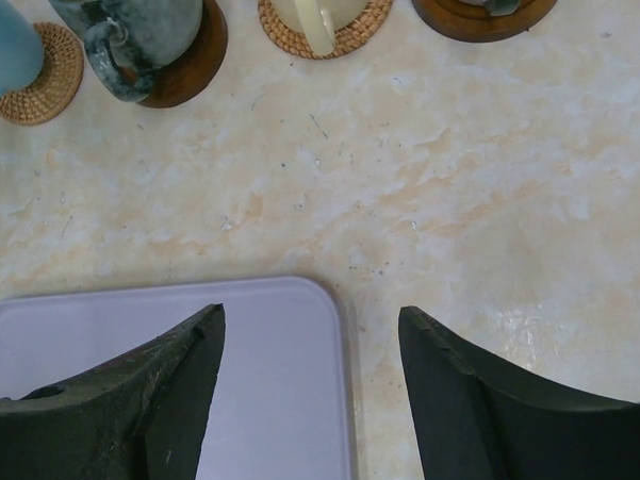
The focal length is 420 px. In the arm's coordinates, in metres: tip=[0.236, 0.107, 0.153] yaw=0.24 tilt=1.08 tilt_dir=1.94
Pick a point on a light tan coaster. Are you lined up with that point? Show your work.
Light tan coaster: pixel (359, 31)
Spot straight below the gripper: (363, 326)
Offset right in the image ≈ 0.003 m
Offset up in the image ≈ 0.217 m
Image right, in the arm's axes = (cos(yaw), sin(yaw)) = (cos(0.24), sin(0.24)) = (0.971, 0.238)
Image up, in the arm's axes = (-sin(yaw), cos(yaw)) = (-0.238, 0.971)
Move = offset right * image right + offset up * image up = 0.003 * (0.971, 0.238) + 0.217 * (-0.238, 0.971) = (-0.049, 0.211) m
New position = tip + move = (0.236, 0.107) + (-0.049, 0.211) = (0.187, 0.318) m
Distance to move = sqrt((-0.049)^2 + 0.211^2) = 0.217 m
Lined up (within 0.02 m)? 0.217 >= 0.02, so no
